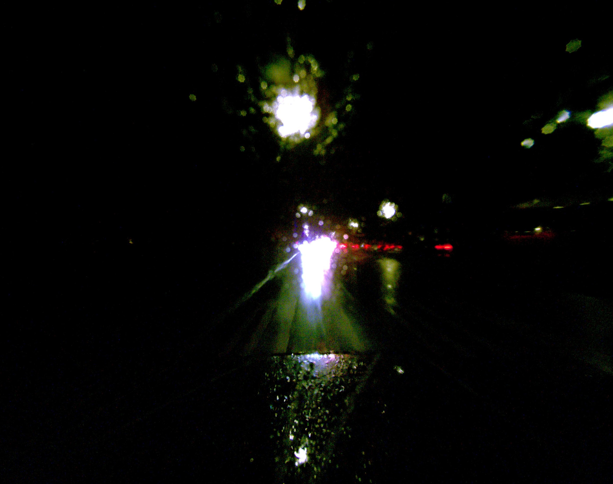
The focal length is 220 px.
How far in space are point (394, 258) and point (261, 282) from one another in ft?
44.5

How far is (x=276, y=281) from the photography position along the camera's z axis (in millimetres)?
9530

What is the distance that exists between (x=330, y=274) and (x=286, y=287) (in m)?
3.71

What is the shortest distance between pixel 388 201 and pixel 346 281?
78.2 meters

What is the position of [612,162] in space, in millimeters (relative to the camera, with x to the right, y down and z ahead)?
(29847, -8011, 21057)

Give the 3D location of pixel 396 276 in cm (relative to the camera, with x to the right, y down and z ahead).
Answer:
(427, 153, 1037)

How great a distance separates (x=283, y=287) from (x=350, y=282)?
109 inches

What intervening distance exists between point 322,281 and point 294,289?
7.10 ft

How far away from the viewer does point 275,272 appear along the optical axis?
38.3 ft

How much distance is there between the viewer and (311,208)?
28.4 metres

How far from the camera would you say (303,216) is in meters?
48.8

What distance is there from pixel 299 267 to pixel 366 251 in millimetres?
18967

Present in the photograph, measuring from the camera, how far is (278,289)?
7866 mm

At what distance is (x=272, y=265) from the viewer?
1488 cm

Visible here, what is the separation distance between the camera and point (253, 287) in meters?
7.88

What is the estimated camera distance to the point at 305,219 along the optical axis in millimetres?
49238

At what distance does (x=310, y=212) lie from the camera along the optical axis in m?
29.9

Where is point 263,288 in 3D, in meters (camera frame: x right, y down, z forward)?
(-1.72, 1.71, 8.37)
